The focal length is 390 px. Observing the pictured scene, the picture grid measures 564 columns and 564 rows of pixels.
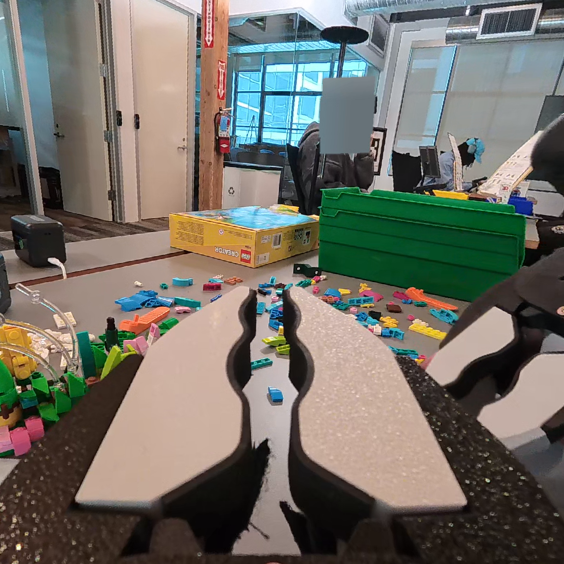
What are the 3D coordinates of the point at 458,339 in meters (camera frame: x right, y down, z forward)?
(0.104, 0.037, 0.232)

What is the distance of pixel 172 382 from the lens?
0.274ft

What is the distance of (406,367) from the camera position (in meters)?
0.09

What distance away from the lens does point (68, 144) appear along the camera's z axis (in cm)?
473.9

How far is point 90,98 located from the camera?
4.42 m

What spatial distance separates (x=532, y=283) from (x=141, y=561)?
0.792ft

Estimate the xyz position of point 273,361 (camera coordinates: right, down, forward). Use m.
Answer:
(-0.009, 0.075, 0.341)

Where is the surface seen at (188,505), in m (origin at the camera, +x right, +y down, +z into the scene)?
(-0.016, 0.038, 0.061)

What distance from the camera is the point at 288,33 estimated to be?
4.88m

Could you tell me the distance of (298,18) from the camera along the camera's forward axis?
487.8cm

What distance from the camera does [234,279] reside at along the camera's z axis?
55.7 cm

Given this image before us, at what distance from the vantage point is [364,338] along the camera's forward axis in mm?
101

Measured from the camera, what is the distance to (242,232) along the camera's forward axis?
2.064 feet
